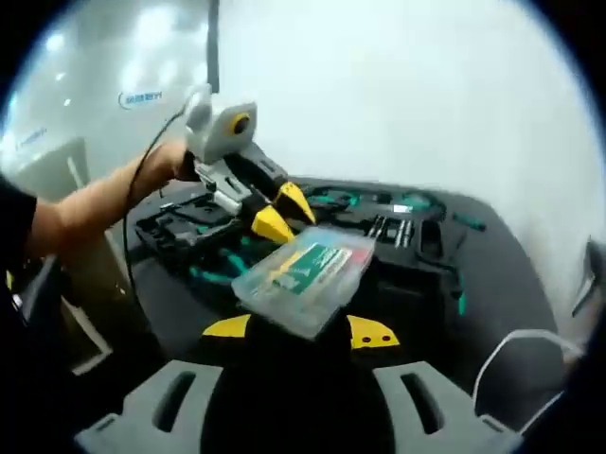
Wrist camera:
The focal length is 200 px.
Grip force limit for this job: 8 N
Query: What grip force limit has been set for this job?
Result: 8 N
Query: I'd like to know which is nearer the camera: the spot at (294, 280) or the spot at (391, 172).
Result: spot at (294, 280)
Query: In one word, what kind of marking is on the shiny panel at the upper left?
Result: Logo
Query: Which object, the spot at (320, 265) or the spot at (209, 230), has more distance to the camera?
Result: spot at (209, 230)
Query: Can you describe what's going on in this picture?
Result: A person's arm reaches in from the left, holding a white and black gripper device with yellow tips near a clear plastic box. Behind it, a dark table holds an open black tool case with green and metallic tools. Another gripper with yellow tips shows at the bottom of the view, and the wall behind is white.
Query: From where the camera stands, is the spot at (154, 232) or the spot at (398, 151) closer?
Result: spot at (154, 232)
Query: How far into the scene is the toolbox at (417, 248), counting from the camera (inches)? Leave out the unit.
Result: 7.7
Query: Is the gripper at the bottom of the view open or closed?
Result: The gripper is open, with its two yellow tips spread apart.
